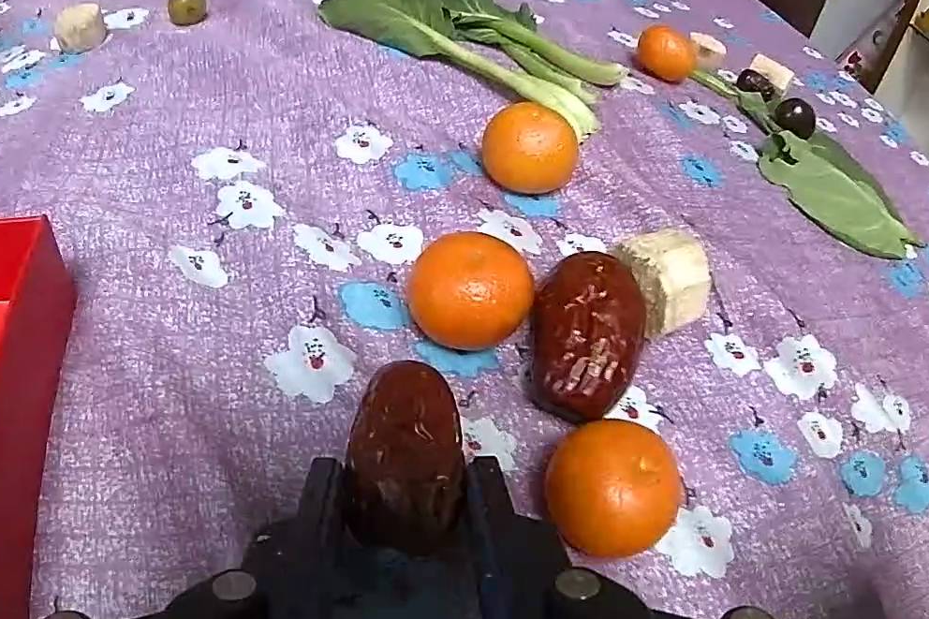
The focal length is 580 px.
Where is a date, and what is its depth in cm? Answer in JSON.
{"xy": [405, 471], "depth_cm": 11.0}
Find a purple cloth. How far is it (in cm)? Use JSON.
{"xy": [184, 143], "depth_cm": 20.7}
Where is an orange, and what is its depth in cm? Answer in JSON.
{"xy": [611, 487], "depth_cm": 11.5}
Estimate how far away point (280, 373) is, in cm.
15.1
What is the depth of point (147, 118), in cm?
21.8
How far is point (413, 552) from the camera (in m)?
0.11
